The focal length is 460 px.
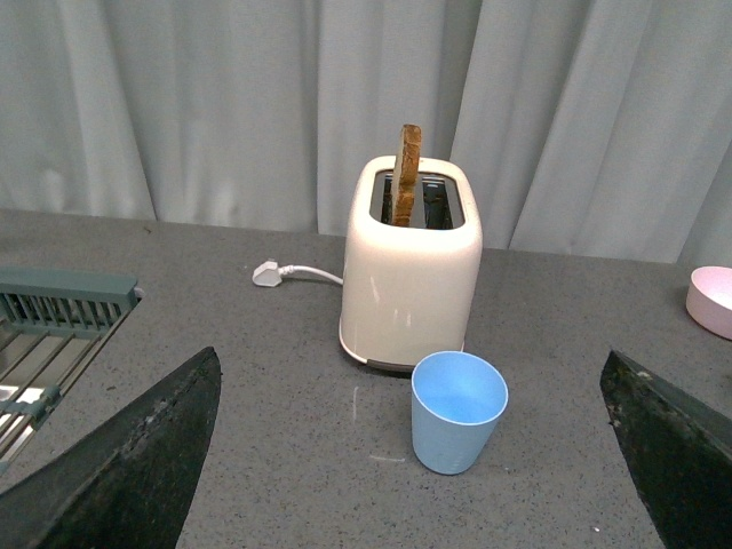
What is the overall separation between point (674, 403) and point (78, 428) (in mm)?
472

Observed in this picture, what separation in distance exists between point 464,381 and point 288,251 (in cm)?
37.2

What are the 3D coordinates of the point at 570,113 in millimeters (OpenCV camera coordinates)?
(262, -215, 581)

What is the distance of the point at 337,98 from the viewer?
0.62 metres

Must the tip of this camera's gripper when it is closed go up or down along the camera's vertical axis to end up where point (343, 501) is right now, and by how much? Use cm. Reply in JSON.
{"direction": "down", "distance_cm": 15.9}

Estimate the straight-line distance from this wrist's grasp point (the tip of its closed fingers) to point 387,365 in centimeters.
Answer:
37.2

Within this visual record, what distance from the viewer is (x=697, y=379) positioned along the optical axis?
0.51 meters

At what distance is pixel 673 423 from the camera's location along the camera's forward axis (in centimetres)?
7.8

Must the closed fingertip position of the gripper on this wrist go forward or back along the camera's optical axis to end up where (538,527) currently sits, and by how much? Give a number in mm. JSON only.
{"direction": "forward", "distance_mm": 254}

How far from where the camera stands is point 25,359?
543 mm

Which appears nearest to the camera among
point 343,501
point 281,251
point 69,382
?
point 343,501

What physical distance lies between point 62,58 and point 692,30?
32.14 inches

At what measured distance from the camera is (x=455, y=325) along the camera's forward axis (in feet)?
1.49

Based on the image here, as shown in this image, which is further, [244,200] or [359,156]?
[244,200]

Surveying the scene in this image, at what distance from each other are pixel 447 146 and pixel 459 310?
31.1 cm

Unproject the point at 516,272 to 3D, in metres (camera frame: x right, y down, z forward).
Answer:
(0.224, -0.012, 0.678)

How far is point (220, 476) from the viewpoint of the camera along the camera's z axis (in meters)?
0.38

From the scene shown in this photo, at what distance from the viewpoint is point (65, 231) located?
0.71 m

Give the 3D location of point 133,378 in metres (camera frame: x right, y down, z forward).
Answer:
(-0.238, 0.099, 0.465)

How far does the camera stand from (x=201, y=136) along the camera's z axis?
2.241 feet

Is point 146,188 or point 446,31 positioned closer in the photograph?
point 446,31

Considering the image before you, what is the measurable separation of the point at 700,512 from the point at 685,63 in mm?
669

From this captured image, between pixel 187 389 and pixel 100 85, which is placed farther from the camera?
pixel 100 85

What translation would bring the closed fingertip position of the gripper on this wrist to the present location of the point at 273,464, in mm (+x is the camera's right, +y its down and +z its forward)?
(-89, 139, 288)

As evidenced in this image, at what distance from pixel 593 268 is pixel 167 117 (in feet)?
2.23

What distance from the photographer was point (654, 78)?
0.57 metres

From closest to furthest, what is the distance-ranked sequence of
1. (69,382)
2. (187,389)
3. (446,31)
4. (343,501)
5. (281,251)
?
(187,389), (343,501), (69,382), (446,31), (281,251)
